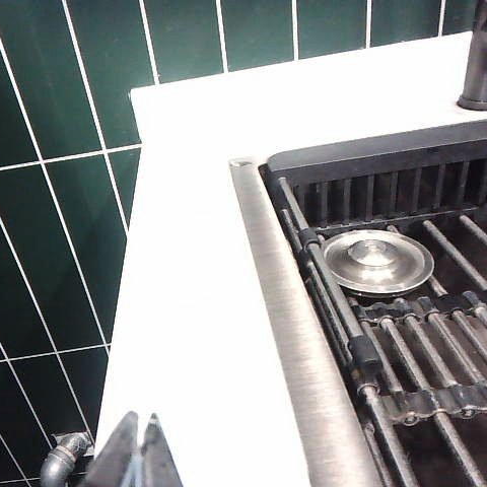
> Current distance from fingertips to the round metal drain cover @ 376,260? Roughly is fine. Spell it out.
Three hundred three millimetres.
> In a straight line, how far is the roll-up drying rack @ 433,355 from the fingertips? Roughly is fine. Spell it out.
Two hundred fifty-four millimetres.
